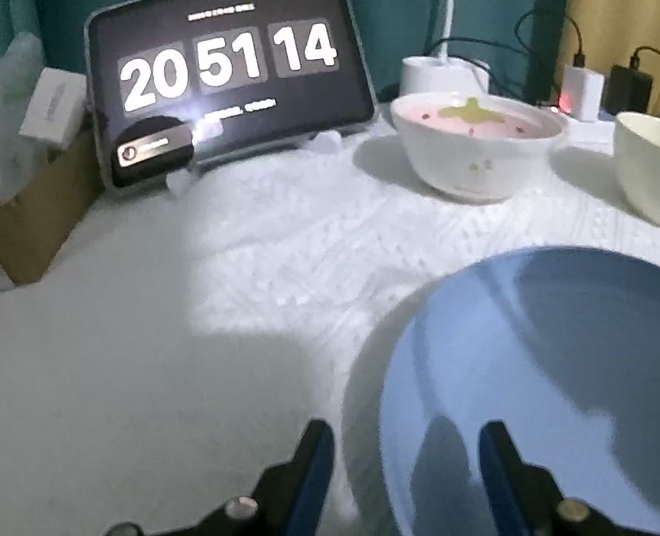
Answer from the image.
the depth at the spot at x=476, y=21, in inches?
Depth: 14.6 inches.

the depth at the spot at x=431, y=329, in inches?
Depth: 5.8 inches.

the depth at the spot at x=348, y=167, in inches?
Depth: 12.6 inches.

